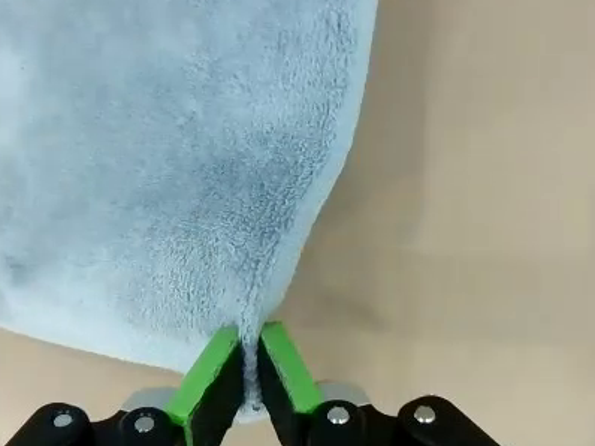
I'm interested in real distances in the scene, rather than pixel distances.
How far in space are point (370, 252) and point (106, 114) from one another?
11.0 cm

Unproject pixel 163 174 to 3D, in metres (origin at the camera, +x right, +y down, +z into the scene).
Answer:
(-0.047, -0.017, 0.185)

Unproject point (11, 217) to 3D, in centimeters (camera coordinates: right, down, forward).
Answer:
(-11.1, -0.2, 19.0)

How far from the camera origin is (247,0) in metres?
0.170

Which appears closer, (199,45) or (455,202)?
(199,45)

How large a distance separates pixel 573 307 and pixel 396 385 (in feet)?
0.273

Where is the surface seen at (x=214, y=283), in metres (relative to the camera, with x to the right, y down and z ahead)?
(-0.029, 0.021, 0.188)

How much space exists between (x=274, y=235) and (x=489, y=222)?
85 millimetres

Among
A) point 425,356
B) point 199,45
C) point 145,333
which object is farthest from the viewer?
point 425,356

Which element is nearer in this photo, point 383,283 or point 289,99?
point 289,99

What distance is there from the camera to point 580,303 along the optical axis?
0.692 feet

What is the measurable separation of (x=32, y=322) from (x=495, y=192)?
0.626 feet

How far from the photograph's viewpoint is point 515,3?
181 mm

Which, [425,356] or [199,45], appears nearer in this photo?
[199,45]

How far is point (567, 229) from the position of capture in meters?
0.203

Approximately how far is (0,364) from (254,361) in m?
0.145

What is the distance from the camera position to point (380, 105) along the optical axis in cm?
19.1

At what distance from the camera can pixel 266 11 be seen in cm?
17.0

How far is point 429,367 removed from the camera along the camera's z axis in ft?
0.716

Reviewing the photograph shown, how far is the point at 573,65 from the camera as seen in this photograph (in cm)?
18.6

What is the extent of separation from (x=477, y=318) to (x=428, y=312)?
0.022 m

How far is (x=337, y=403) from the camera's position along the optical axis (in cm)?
11.1

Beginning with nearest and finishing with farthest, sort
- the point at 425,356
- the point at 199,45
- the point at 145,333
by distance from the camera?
the point at 199,45
the point at 145,333
the point at 425,356
